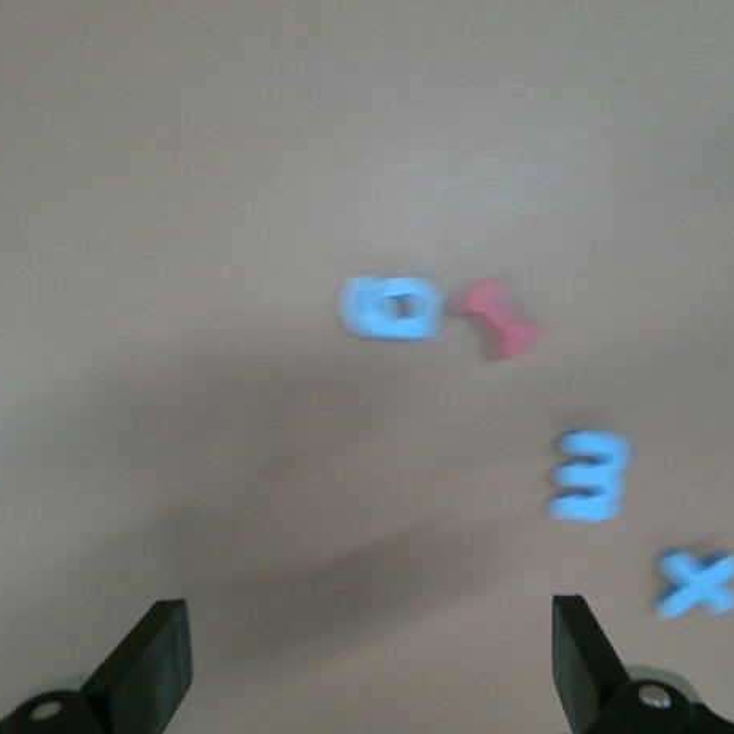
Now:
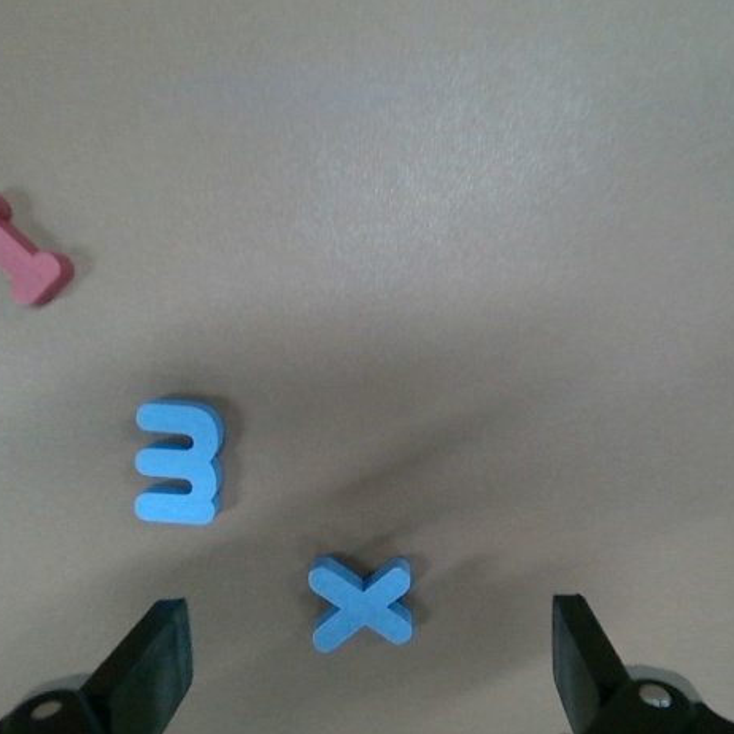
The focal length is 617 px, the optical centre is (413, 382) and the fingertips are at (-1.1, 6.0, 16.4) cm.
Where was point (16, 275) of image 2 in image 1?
[494, 337]
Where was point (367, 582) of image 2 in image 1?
[704, 568]
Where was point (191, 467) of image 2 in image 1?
[602, 479]
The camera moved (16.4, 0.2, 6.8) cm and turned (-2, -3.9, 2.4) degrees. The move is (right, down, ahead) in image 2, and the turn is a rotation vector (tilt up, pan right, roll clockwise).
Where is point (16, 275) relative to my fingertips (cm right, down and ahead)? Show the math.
In image 1: (494, 337)
Lens distortion: small
Without the rotation = (494, 337) rotated by (2, 3.9, -2.4) degrees = (535, 310)
Parallax in x = 535 - 16 = 519 px
Pixels from centre = 535 - 413 = 122 px
Depth = (focal length * move right - pixels from centre * move ahead) / parallax = (617 * 16.4 - 122 * 6.8) / 519 = (10118.8 - 829.6) / 519 = 9289.2 / 519 = 17.9 cm
Right of the camera ~ -11.7 cm
Down from the camera ~ -3.1 cm
Offset = (right, down, depth) - fingertips = (-11.7, -3.1, 17.9) - (-1.1, 6.0, 16.4) = (-10.6, -9.1, 1.5) cm
Between the fingers? no
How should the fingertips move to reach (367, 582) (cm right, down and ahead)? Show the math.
In image 1: (704, 568)
Lens distortion: small
Without the rotation = (704, 568) rotated by (2, 3.9, -2.4) degrees = (761, 537)
Parallax in x = 761 - 367 = 394 px
Pixels from centre = 761 - 413 = 348 px
Depth = (focal length * move right - pixels from centre * move ahead) / parallax = (617 * 16.4 - 348 * 6.8) / 394 = (10118.8 - 2366.4) / 394 = 7752.4 / 394 = 19.7 cm
Right of the camera = (x - centre x) * depth / focal length = (367 - 413) * 19.7 / 617 = -1.5 cm
Down from the camera = (y - centre y) * depth / focal length = (582 - 382) * 19.7 / 617 = 6.4 cm
Offset = (right, down, depth) - fingertips = (-1.5, 6.4, 19.7) - (-1.1, 6.0, 16.4) = (-0.4, 0.4, 3.3) cm
Between the fingers? no
